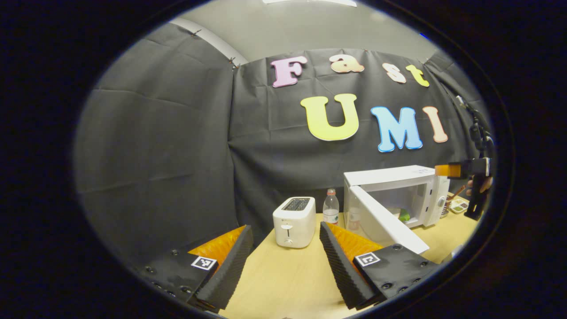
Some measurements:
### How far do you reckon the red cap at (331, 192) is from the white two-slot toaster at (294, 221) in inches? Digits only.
7.7

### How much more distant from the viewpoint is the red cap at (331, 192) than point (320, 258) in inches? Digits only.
5.9

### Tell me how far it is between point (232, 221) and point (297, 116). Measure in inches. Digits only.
32.9

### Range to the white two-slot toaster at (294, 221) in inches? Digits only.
16.9

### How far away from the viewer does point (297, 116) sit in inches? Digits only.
31.8

